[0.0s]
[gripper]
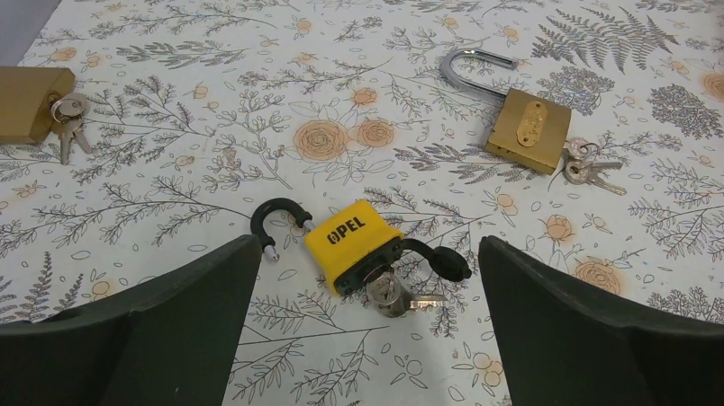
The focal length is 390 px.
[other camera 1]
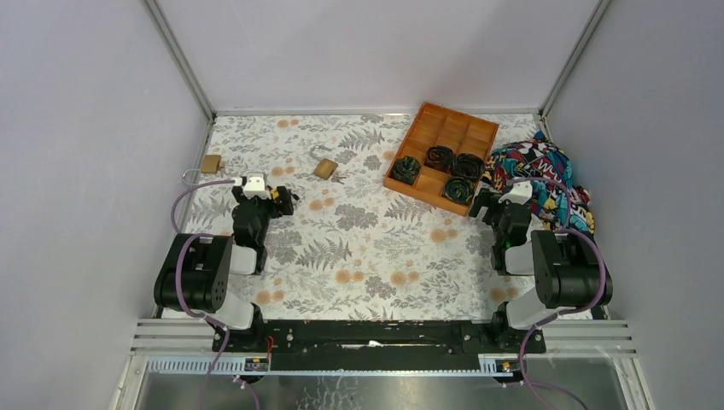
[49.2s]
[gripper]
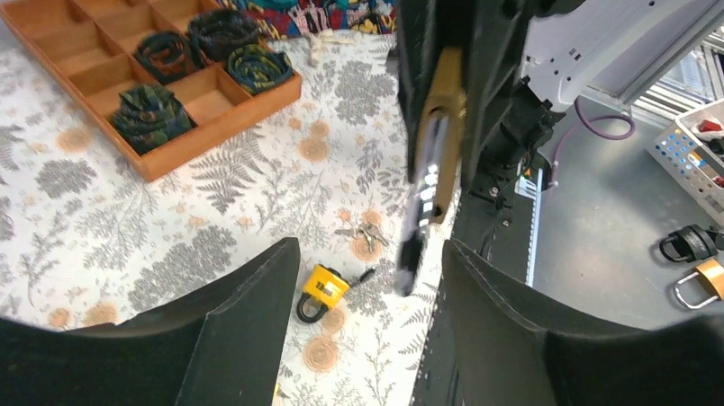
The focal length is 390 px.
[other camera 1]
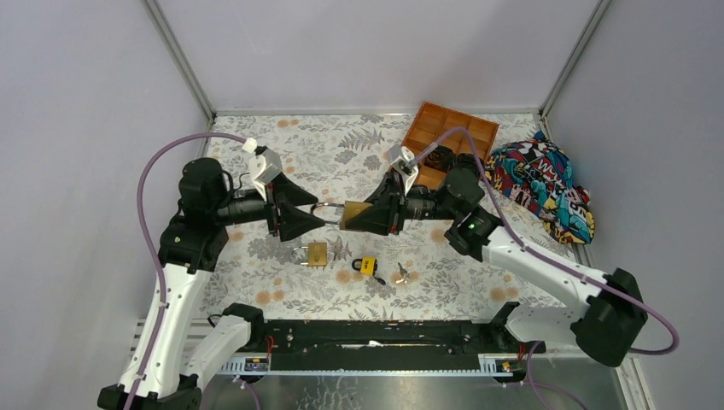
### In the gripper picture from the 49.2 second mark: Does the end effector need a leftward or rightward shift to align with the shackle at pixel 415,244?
right

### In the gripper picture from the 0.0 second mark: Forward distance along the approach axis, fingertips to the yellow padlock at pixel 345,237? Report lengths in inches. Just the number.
1.5

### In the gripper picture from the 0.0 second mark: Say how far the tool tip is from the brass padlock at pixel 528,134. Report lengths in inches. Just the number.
7.0

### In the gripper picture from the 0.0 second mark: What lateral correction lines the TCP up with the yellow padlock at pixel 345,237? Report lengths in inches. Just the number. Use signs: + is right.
-0.6

